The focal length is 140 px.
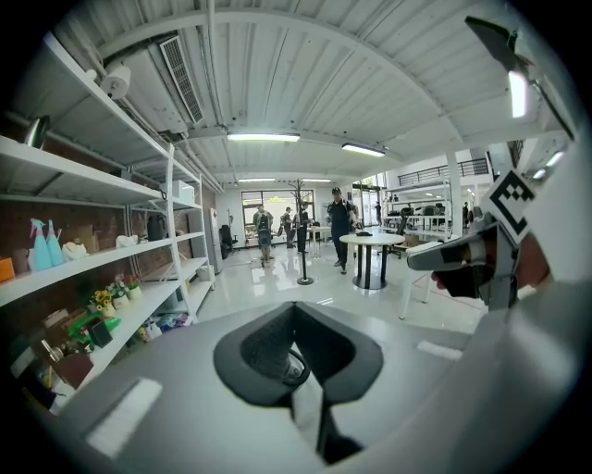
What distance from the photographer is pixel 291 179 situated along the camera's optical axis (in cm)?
515.2

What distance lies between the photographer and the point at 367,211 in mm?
5249

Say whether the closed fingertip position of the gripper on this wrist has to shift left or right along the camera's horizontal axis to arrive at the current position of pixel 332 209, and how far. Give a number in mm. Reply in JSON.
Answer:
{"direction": "right", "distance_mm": 687}

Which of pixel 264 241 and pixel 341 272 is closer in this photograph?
pixel 341 272

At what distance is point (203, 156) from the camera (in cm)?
284.6

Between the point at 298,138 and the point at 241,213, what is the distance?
3.898m

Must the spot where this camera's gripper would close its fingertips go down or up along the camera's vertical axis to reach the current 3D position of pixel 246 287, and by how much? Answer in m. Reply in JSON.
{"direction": "down", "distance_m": 0.757}

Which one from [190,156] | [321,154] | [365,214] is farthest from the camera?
[365,214]

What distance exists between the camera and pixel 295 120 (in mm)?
2063

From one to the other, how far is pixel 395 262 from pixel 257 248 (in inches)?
187.20

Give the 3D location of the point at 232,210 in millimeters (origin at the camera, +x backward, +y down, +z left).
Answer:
(-5160, -1159, 2442)

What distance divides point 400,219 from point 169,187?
5170mm

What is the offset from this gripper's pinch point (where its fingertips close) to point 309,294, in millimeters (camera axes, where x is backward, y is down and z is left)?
(-1784, 721, -196)

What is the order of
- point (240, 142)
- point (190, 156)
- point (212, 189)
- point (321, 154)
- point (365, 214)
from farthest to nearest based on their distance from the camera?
point (365, 214) → point (212, 189) → point (321, 154) → point (240, 142) → point (190, 156)

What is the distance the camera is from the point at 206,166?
3.435 metres

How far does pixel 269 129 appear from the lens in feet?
7.185

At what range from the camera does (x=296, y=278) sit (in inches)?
99.58

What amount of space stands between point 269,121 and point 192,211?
2.386 metres

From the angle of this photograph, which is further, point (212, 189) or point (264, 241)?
point (212, 189)

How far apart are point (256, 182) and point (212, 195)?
5.927 ft

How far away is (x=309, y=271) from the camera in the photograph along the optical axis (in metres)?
2.793

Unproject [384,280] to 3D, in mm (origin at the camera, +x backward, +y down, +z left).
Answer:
(-1995, 662, -1445)

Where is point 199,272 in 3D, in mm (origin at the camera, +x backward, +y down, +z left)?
(-2071, 551, 1616)

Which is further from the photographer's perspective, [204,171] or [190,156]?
[204,171]

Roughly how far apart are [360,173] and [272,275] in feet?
16.399

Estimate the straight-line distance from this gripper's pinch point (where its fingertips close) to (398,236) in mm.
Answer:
2299

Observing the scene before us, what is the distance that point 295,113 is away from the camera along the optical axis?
6.128 ft
